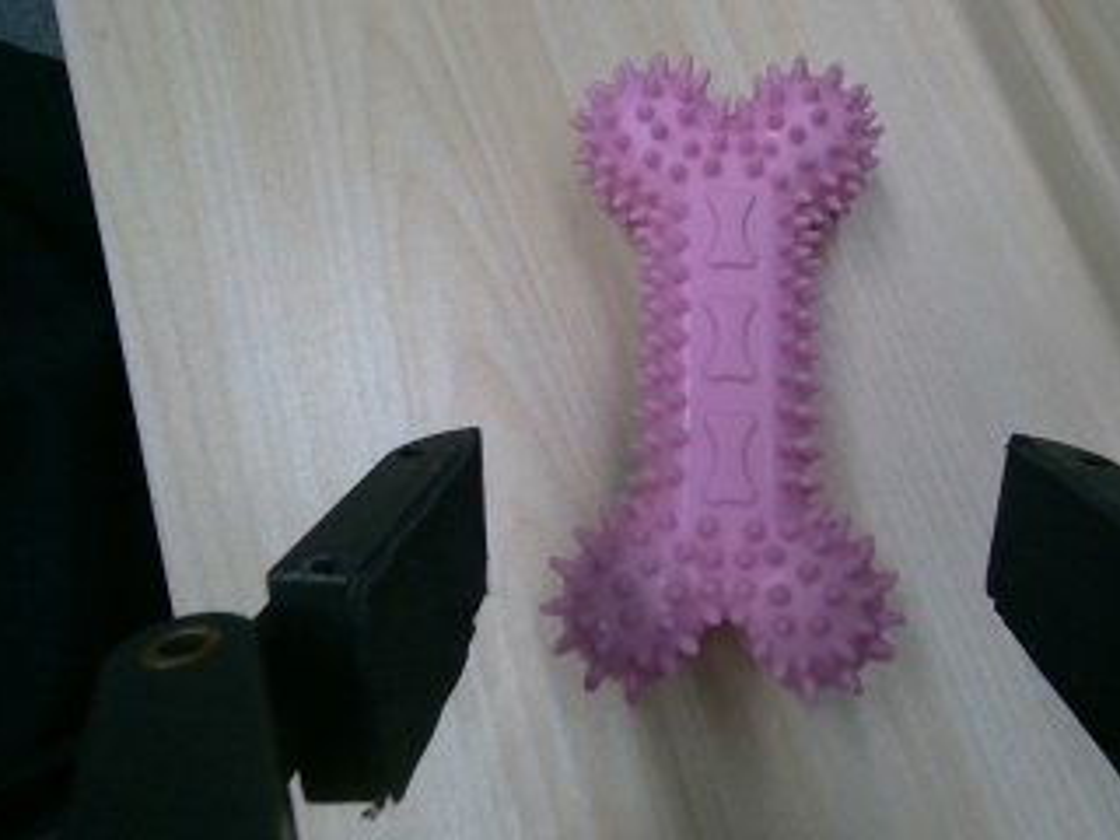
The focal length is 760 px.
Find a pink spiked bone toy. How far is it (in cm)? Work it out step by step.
Position in the image: (722, 180)
Opposite edges: (722, 103), (722, 621)
Span in pixels = 621 − 103 = 518 px
Physical span ≈ 9.4 cm
Depth = focal length × physical span ÷ span in pixels = 760 × 9.4 ÷ 518 = 13.8 cm
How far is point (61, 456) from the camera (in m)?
0.211
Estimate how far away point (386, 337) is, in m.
0.160
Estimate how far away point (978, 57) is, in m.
0.176
